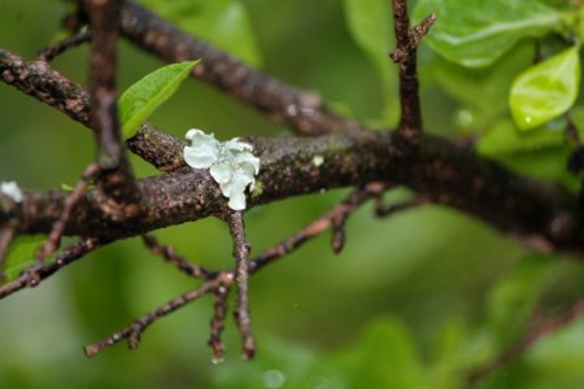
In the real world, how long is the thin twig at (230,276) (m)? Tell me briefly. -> Somewhere around 0.078m.
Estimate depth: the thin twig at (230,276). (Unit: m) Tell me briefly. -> 0.331m.
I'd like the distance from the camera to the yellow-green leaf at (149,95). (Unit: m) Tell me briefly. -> Roughly 0.297m from the viewpoint.
